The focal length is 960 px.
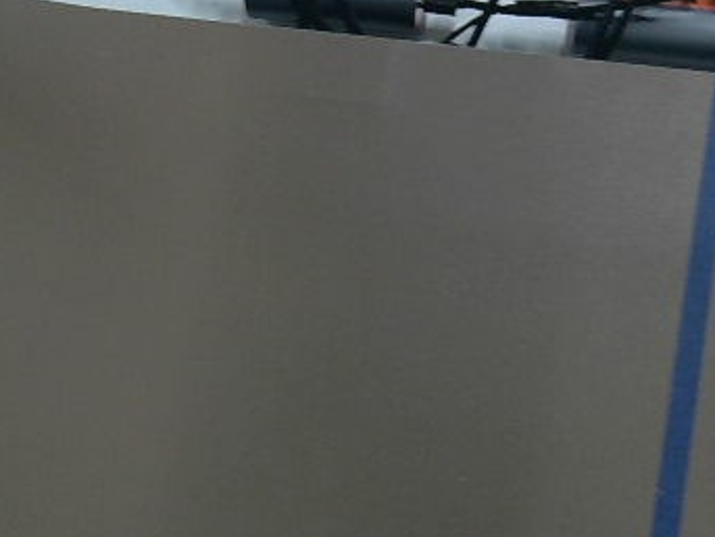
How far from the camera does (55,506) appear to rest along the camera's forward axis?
14.89 inches

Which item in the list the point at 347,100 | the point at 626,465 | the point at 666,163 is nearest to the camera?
the point at 626,465

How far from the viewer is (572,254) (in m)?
0.37

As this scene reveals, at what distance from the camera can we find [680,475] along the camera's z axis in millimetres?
344

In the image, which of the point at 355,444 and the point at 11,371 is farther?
the point at 11,371

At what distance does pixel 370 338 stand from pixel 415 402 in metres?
0.03

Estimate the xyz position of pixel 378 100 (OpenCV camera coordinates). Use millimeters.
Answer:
(9, -69, 395)

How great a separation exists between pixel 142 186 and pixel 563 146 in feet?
0.57

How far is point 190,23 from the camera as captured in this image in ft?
1.37

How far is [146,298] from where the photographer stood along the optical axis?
0.39 metres

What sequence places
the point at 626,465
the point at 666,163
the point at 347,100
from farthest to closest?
the point at 347,100, the point at 666,163, the point at 626,465

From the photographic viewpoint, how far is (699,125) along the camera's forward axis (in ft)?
1.22

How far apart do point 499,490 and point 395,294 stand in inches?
3.31

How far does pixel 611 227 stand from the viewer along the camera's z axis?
0.37 meters

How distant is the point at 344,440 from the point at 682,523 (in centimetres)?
12.7

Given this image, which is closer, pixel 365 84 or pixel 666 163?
pixel 666 163

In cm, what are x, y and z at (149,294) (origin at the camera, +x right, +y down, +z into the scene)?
(-8.3, 1.0, 39.2)

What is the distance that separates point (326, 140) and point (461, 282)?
82 mm

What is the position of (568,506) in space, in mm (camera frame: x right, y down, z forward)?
(77, 87, 347)

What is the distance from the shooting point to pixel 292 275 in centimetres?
38.4

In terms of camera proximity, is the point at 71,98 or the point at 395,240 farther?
the point at 71,98

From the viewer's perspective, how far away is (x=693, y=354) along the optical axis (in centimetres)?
35.2

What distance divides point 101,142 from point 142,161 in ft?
0.07
